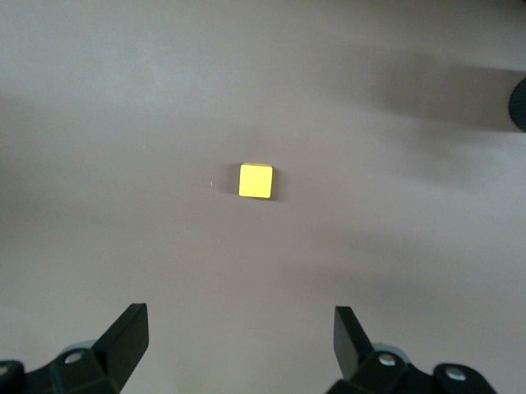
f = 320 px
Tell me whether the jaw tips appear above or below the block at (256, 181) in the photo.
Below
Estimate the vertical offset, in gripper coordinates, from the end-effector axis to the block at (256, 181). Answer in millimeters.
46 mm up
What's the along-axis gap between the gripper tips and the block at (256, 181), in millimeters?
Approximately 340 mm
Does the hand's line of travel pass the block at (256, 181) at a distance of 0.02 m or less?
No
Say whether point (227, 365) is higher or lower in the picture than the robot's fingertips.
Lower
